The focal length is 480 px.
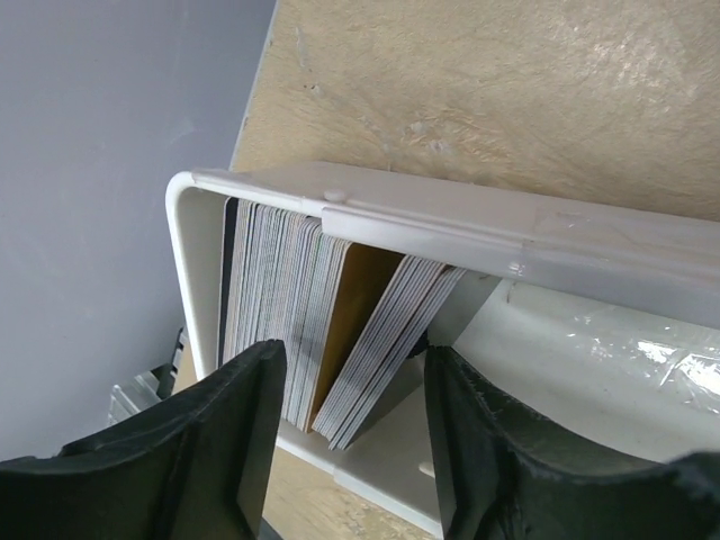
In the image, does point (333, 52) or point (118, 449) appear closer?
point (118, 449)

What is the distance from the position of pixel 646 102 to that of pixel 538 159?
33mm

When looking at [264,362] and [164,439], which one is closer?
[164,439]

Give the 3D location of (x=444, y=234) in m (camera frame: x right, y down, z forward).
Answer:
(0.019, -0.008, 0.108)

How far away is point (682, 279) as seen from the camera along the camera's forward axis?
3.34 inches

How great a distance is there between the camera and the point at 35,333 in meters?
0.284

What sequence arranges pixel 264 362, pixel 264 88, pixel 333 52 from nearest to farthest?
pixel 264 362 < pixel 333 52 < pixel 264 88

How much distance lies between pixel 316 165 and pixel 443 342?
0.272ft

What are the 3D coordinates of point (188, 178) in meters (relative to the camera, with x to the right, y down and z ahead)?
(-0.053, -0.028, 0.151)

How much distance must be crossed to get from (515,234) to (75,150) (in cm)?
20.7

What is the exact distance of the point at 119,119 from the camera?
0.228 metres

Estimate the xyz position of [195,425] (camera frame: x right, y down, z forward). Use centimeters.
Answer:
(-2.8, 2.6, 8.2)

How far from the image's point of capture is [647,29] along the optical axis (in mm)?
123

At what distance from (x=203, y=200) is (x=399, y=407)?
0.105 m

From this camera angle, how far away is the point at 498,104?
0.151m

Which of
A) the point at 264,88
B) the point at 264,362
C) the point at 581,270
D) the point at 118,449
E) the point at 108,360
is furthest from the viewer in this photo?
the point at 108,360

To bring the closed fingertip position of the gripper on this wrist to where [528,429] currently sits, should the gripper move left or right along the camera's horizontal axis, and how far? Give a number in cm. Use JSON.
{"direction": "right", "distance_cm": 3.1}

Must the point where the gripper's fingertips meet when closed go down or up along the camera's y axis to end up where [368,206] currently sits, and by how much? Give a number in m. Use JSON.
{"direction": "up", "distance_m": 0.042}

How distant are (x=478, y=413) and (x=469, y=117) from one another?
0.105 m

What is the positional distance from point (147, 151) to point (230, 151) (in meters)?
0.050

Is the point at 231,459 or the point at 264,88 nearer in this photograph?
the point at 231,459

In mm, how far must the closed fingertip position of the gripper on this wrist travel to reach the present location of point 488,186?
72

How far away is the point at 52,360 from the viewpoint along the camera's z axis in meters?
0.311

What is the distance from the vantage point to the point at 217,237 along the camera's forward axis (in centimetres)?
16.8

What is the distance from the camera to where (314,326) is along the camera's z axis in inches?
5.78

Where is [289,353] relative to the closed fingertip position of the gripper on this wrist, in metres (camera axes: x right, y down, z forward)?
(-0.021, 0.002, 0.011)

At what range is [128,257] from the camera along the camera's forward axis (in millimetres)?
297
